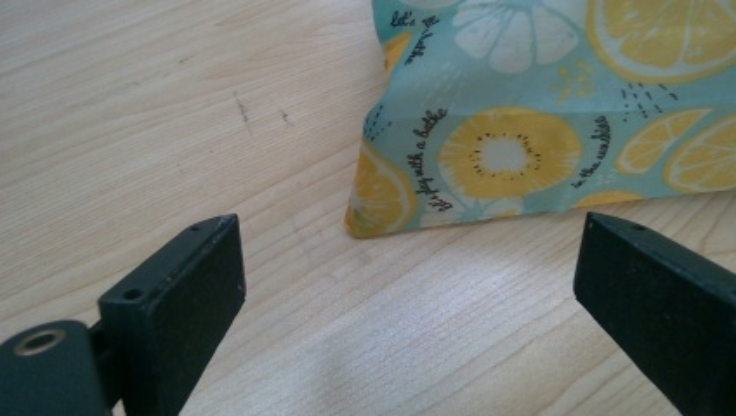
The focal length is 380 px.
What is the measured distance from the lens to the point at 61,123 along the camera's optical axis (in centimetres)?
23.6

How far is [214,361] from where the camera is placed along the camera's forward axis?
0.148m

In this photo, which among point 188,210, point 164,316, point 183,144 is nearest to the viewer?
point 164,316

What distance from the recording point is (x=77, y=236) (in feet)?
0.616

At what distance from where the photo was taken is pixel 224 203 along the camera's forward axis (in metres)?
0.188

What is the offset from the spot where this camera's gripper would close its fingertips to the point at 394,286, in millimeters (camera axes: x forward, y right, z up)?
(42, 1, -25)

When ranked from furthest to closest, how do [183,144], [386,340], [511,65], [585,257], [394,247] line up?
[183,144]
[394,247]
[386,340]
[511,65]
[585,257]

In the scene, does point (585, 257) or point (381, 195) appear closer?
point (585, 257)

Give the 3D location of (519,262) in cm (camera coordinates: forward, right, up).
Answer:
(15.5, 6.2, -2.2)

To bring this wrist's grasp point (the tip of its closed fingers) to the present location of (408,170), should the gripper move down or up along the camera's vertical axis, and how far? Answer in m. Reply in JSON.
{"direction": "up", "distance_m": 0.022}

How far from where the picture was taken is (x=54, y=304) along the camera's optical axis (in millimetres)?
169

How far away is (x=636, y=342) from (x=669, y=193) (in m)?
0.108

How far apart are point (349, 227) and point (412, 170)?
1.61 inches

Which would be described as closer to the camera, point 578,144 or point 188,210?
point 578,144

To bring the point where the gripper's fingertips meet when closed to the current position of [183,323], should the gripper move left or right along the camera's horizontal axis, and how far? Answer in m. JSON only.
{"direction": "left", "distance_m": 0.043}

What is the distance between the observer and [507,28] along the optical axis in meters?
0.121

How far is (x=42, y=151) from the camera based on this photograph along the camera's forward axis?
0.224m

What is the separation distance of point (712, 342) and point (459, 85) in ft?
0.310

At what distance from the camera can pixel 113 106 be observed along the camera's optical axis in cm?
23.9

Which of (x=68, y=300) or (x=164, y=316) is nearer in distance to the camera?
(x=164, y=316)

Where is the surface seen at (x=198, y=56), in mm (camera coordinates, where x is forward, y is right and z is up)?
(257, -116, 105)

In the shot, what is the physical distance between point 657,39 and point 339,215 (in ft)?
0.444

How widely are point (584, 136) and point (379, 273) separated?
9.4 cm

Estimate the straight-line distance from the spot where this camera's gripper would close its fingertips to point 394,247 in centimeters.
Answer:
5.3

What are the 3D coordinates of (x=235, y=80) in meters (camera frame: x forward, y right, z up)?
(0.239, -0.085, 0.081)

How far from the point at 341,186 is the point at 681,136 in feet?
0.451

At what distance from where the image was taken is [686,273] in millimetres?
65
